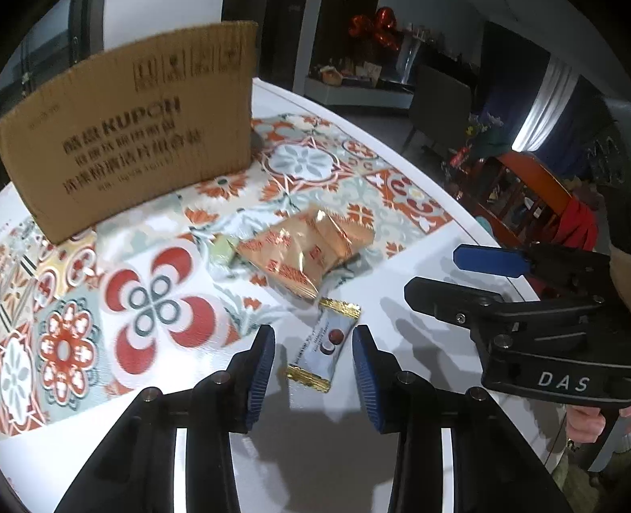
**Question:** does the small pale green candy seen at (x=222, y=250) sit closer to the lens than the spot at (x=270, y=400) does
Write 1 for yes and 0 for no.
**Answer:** 0

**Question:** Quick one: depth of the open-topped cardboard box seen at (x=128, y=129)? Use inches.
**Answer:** That's 5.1 in.

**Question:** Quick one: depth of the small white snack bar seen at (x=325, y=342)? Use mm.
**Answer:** The depth is 133 mm.

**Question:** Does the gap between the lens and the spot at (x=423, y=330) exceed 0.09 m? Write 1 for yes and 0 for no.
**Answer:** 1

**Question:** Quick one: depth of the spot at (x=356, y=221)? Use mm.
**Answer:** Its depth is about 212 mm.

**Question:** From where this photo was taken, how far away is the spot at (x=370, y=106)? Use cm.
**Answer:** I'd estimate 227.0 cm.

